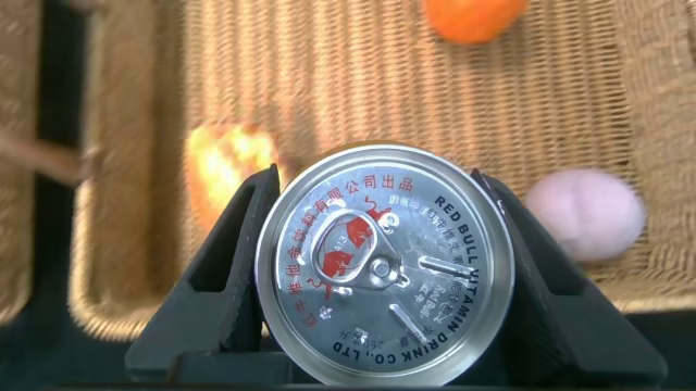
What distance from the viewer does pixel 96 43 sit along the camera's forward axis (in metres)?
0.21

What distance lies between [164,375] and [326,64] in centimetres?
26.2

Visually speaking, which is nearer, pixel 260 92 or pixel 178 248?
pixel 178 248

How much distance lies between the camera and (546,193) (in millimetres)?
238

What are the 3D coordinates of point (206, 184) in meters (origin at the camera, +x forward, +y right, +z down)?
(0.192, -0.076, -0.008)

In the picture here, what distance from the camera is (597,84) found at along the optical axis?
0.29 metres

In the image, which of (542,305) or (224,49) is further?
(224,49)

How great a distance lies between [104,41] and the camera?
8.53 inches

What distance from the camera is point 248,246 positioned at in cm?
9.7

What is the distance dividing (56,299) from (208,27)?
23.7 centimetres

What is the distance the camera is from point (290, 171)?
0.740 feet

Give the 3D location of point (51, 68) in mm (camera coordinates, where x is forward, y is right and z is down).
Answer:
(278, -233, -104)

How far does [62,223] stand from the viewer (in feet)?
0.87

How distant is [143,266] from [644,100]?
395 millimetres

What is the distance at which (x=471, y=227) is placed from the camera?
0.09m

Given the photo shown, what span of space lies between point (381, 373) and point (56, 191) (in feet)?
0.97

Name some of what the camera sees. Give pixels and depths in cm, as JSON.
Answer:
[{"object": "orange", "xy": [472, 16], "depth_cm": 23.7}]
